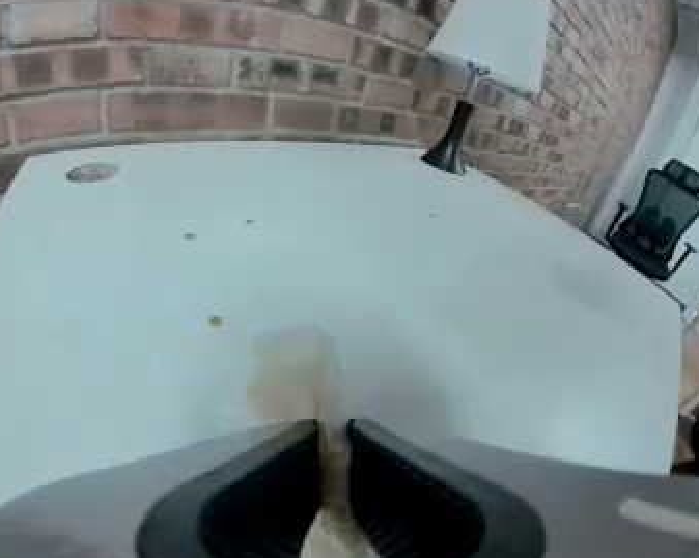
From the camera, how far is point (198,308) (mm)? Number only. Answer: 176
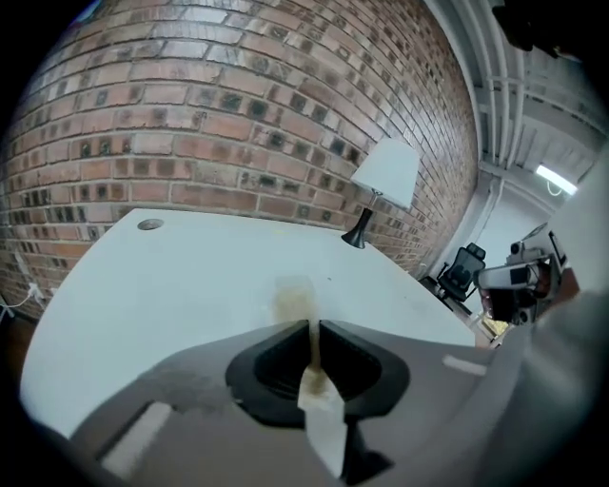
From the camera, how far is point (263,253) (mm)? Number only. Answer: 274
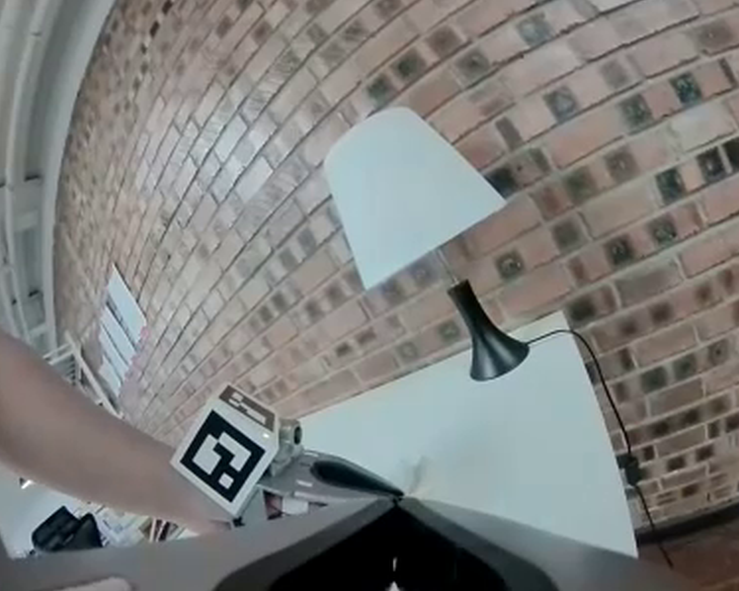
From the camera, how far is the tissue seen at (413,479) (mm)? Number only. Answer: 277
